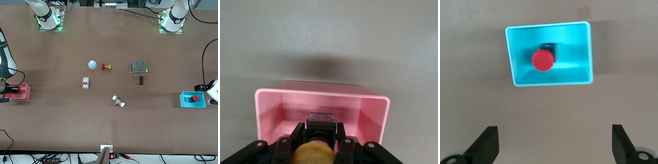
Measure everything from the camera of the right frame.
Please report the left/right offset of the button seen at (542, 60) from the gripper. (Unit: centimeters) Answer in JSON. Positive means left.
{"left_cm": 3.5}
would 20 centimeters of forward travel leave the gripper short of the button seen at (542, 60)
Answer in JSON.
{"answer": false}
